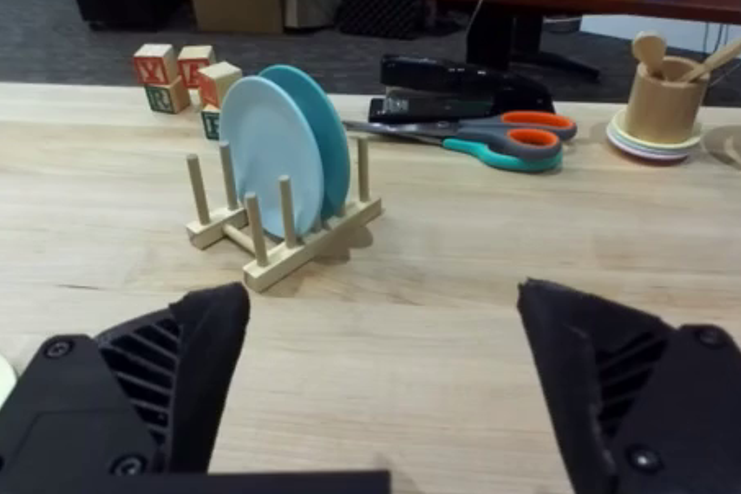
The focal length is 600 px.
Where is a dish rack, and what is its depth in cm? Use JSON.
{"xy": [283, 229], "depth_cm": 41.1}
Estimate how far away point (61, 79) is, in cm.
278.5
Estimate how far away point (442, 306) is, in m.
0.399
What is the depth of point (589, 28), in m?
3.038
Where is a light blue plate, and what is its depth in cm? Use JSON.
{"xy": [262, 149], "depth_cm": 42.3}
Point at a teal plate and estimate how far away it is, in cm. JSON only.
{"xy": [321, 136], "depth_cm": 39.0}
